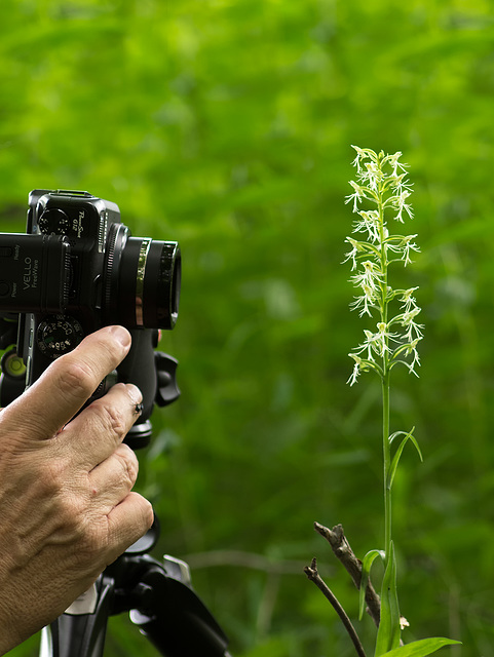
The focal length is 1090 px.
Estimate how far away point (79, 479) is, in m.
0.596
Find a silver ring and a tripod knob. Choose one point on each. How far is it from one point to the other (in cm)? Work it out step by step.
Silver ring: at (141, 279), depth ≈ 62.5 cm
Tripod knob: at (165, 379), depth ≈ 73.0 cm
Difference across the image ≈ 6.2 cm
Depth difference = 73.0 - 62.5 = 10.5 cm
Total distance = √(difference across the image² + depth difference²) = √(6.2² + 10.5²) = 12.2 cm
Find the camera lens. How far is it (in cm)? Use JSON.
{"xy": [141, 280], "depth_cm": 62.5}
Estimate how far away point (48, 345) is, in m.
0.621
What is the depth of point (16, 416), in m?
0.581
